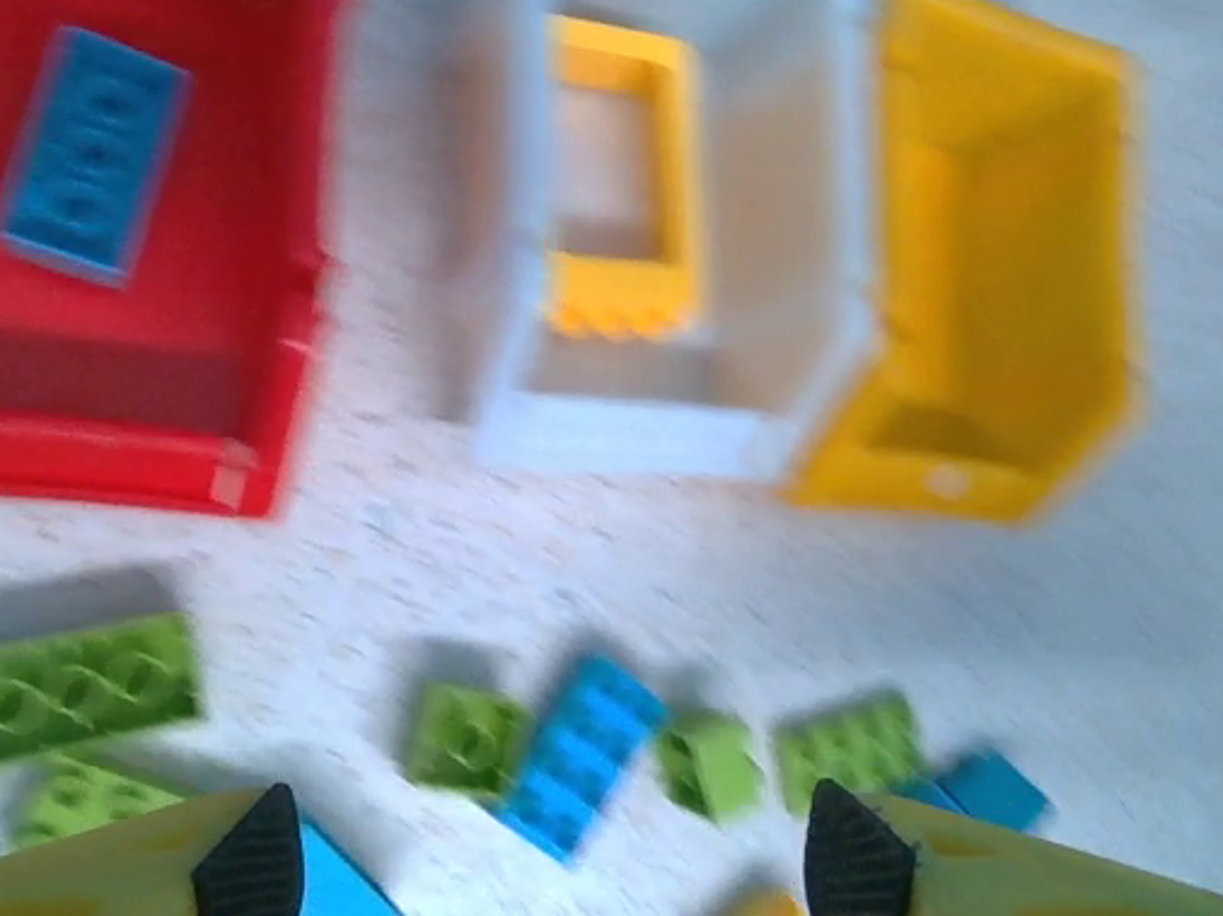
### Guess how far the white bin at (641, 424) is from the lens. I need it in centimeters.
30.1

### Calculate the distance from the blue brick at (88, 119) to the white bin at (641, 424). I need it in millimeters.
183

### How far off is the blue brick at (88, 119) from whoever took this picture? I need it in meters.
0.260

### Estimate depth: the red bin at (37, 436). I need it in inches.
9.2

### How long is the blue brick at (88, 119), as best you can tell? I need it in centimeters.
6.7

